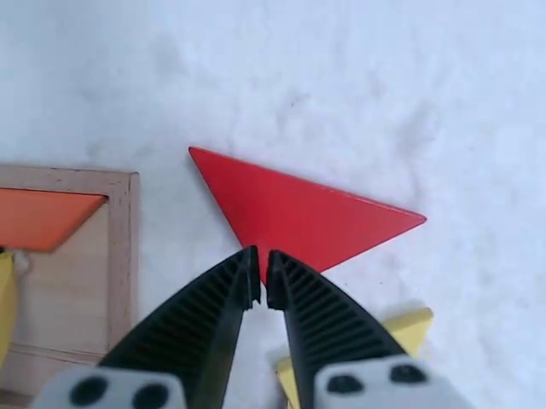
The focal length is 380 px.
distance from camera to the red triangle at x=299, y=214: 147 mm.
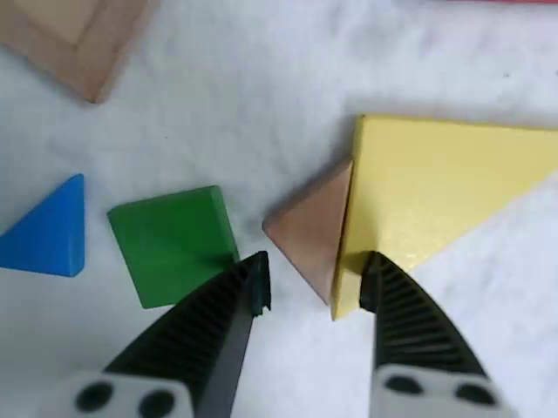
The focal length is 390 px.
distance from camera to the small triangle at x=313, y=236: 123 mm.
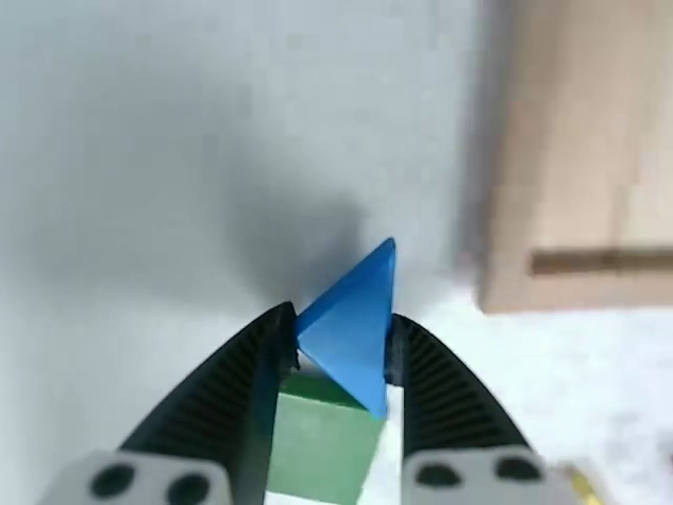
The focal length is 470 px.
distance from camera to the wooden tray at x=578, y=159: 108 mm.
